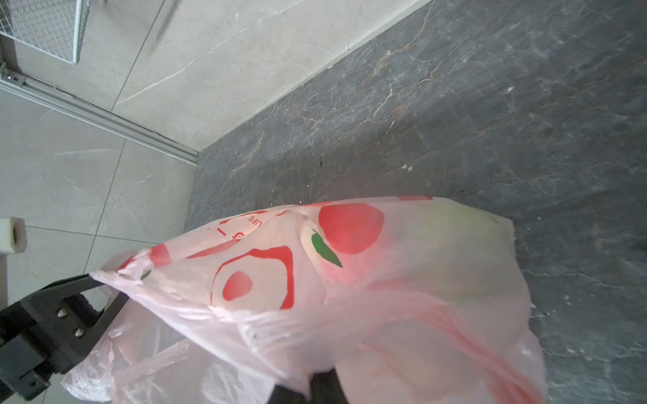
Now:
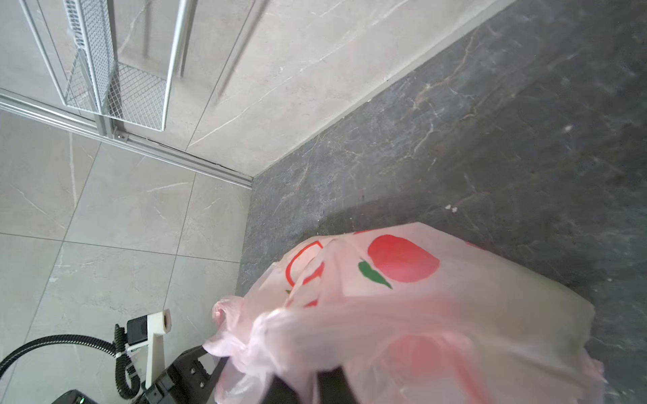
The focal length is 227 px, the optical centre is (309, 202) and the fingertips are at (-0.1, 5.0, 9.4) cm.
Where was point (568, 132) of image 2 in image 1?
[510, 92]
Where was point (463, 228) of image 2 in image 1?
[417, 186]
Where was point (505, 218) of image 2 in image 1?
[456, 172]
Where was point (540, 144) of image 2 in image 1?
[486, 104]
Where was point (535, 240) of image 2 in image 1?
[480, 190]
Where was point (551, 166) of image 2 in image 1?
[495, 123]
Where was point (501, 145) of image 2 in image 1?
[453, 106]
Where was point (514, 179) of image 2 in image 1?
[464, 137]
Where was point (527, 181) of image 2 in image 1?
[475, 138]
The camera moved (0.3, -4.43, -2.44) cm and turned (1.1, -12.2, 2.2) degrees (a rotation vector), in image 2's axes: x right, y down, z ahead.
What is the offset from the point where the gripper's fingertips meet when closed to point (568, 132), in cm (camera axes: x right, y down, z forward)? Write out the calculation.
In image 1: (510, 92)
Lens distortion: small
Without the rotation = (510, 92) rotated by (-1.1, 12.2, -2.2) degrees = (609, 59)
Shift in y = 59 - 132 = -73 px
Pixels from centre = 59 - 202 = -143 px
Depth = (focal length * move down - pixels from centre * move ahead) / shift = (227 * (-4.43) - (-143) * (-2.44)) / (-73) = (-1005.61 - 348.92) / (-73) = -1354.53 / (-73) = 18.6 cm
Right of the camera: about 21.3 cm
Down from the camera: about -5.4 cm
From the fingertips = (right, down, depth) - fingertips = (21.3, -5.4, 18.6) - (-0.1, 5.0, 9.4) = (21.4, -10.4, 9.2) cm
If I closed now, would that point be between the fingertips? no
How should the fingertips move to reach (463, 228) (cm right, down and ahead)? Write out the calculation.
In image 1: (417, 186)
Lens distortion: small
Without the rotation = (417, 186) rotated by (-1.1, 12.2, -2.2) degrees = (483, 183)
Shift in y = 183 - 228 = -45 px
Pixels from centre = 183 - 202 = -19 px
Depth = (focal length * move down - pixels from centre * move ahead) / shift = (227 * (-4.43) - (-19) * (-2.44)) / (-45) = (-1005.61 - 46.36) / (-45) = -1051.97 / (-45) = 23.4 cm
Right of the camera = (x - centre x) * depth / focal length = (463 - 309) * 23.4 / 227 = 15.9 cm
Down from the camera = (y - centre y) * depth / focal length = (228 - 202) * 23.4 / 227 = 2.7 cm
From the fingertips = (right, down, depth) - fingertips = (15.9, 2.7, 23.4) - (-0.1, 5.0, 9.4) = (16.0, -2.3, 14.0) cm
If I closed now, would that point be between the fingertips? no
